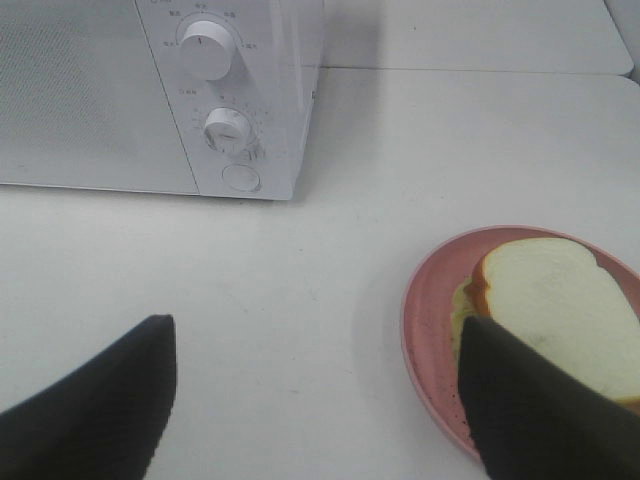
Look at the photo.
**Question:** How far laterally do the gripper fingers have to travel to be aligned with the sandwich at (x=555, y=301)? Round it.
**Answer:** 17 cm right, more or less.

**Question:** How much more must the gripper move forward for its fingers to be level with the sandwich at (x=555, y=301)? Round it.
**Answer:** The sandwich at (x=555, y=301): 21 cm.

